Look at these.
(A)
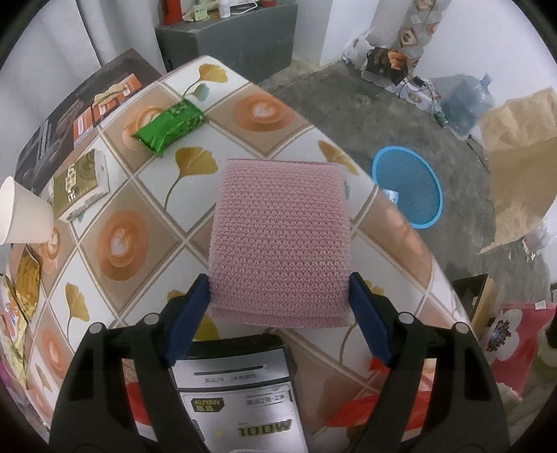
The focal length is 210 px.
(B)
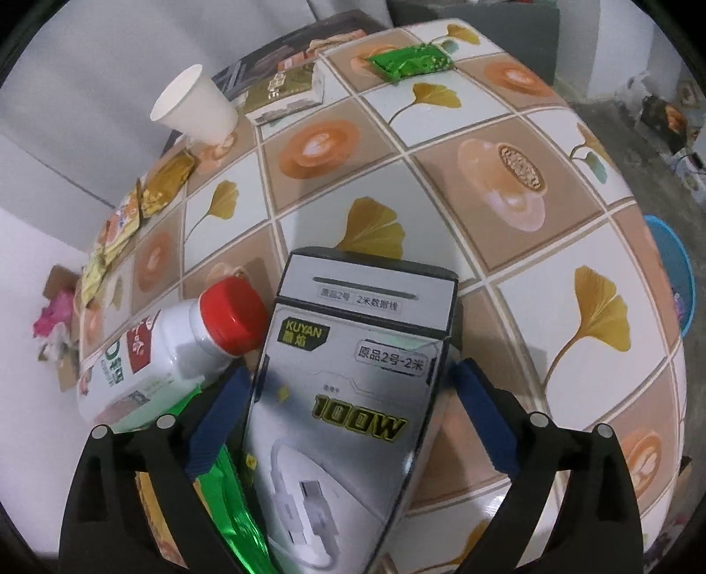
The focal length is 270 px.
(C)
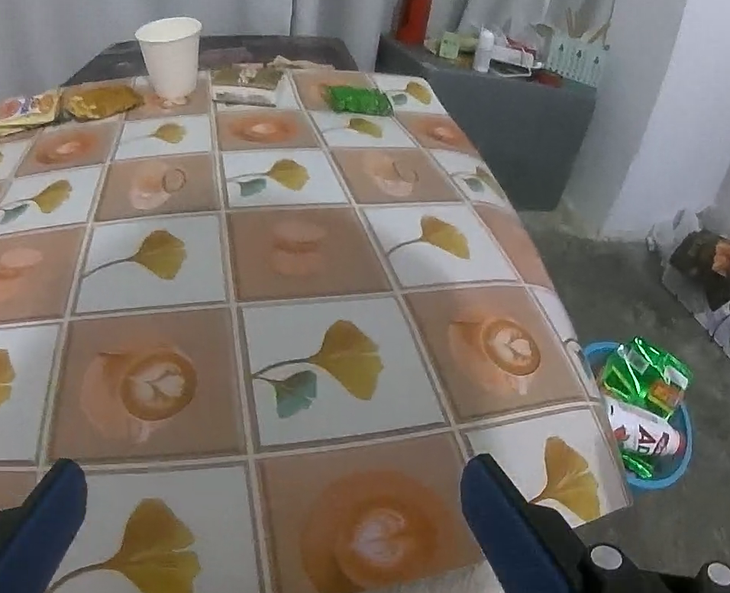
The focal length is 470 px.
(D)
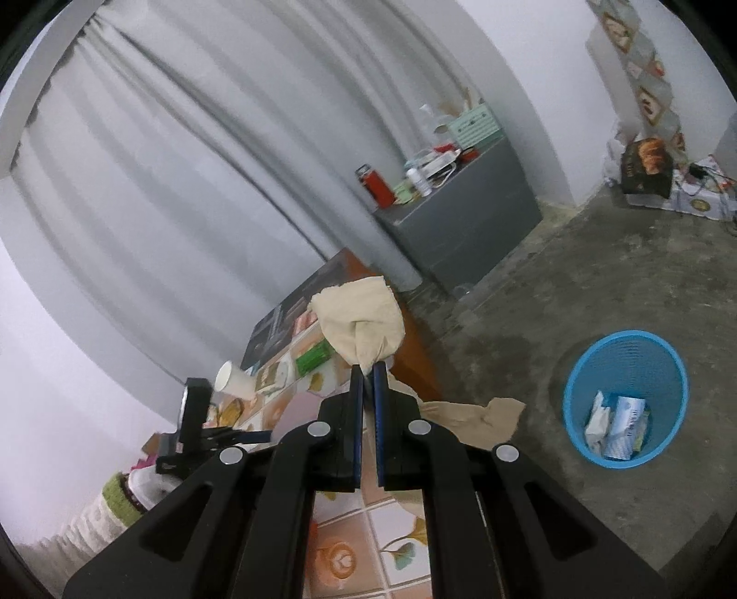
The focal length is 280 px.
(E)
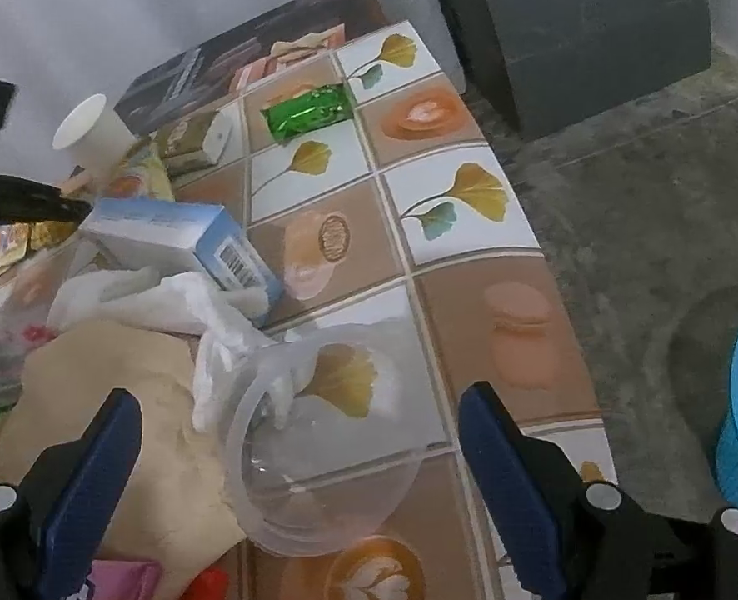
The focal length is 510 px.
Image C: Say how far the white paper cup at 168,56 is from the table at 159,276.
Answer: 30.9 centimeters.
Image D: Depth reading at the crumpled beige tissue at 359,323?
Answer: 11.9 centimeters.
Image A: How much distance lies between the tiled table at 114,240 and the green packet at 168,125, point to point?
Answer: 12.1 centimeters.
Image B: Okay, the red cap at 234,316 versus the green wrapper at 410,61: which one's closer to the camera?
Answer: The red cap.
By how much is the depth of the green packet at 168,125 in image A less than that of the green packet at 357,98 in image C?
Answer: 31.3 centimeters.
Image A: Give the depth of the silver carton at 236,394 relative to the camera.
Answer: 10.2 centimeters.
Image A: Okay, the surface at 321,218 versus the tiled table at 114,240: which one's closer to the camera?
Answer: The surface at 321,218.
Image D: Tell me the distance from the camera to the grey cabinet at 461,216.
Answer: 91.0 centimeters.
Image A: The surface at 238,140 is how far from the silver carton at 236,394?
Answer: 21.0 centimeters.
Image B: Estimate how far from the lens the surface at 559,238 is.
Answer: 11.3 centimeters.
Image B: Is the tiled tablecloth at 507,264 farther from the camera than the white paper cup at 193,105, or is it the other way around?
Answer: The white paper cup.
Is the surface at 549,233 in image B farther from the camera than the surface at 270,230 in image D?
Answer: Nope.
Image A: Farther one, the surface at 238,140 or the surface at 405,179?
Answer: The surface at 405,179.
